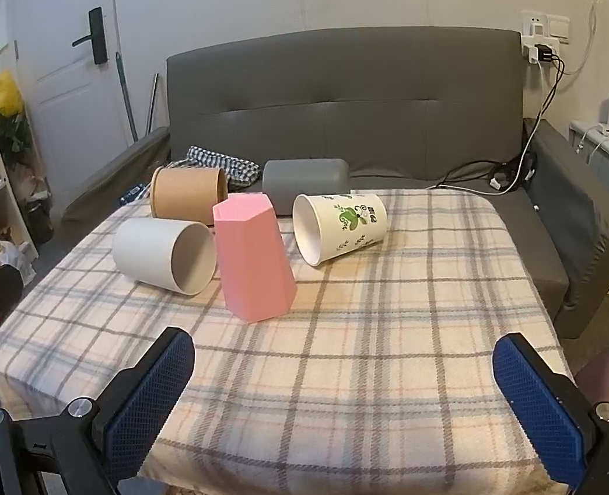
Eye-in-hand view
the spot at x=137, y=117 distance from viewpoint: 134.3 centimetres
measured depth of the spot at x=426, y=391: 22.4 centimetres
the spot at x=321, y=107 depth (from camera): 100.7 centimetres
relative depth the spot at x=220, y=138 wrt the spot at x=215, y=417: 90.5 centimetres
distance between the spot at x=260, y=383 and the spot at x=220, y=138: 102.2 centimetres
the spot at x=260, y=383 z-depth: 25.2 centimetres
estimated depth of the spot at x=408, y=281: 32.7 centimetres
